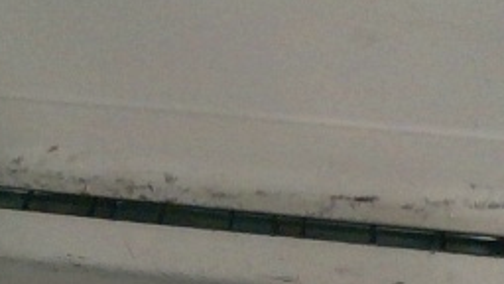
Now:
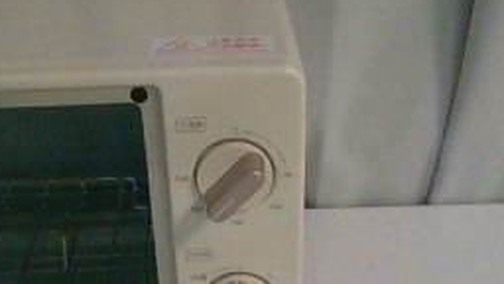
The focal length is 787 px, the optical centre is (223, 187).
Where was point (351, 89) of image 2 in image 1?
out of view
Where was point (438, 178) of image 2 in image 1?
out of view
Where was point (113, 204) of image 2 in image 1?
out of view
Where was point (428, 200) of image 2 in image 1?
out of view
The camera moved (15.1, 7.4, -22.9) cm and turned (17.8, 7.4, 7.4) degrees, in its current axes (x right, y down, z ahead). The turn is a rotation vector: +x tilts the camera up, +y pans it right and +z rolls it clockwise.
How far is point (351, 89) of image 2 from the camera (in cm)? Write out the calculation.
In image 1: out of view, so can't triangulate
Depth by eye ≈ 53.4 cm
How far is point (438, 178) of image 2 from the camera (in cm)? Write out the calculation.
In image 1: out of view, so can't triangulate
Depth by eye ≈ 57.1 cm
